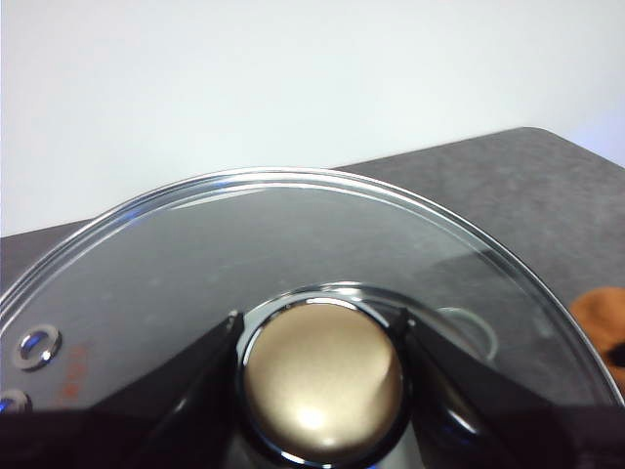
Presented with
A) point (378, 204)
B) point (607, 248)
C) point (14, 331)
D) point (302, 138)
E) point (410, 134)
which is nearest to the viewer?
point (14, 331)

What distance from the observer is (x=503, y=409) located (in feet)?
0.248

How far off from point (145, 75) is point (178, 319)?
1.978 ft

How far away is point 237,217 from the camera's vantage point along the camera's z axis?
197 mm

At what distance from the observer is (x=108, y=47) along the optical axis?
62.6 cm

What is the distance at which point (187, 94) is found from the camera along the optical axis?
708 mm

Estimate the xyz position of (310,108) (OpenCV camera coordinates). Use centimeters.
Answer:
(-1.8, -23.0, 80.8)

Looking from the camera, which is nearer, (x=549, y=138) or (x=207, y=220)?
(x=207, y=220)

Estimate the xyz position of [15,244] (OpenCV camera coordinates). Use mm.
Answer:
(-486, 15, 710)

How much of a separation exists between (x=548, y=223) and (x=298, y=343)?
75.9cm

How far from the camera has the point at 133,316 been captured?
17.0 centimetres

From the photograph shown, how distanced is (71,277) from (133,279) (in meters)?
0.025

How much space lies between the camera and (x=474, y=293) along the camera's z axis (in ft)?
0.595

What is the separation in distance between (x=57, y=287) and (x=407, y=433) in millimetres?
144

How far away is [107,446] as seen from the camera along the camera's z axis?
60 mm

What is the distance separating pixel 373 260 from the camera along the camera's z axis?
0.617 feet

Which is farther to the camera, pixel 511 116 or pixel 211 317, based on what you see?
pixel 511 116
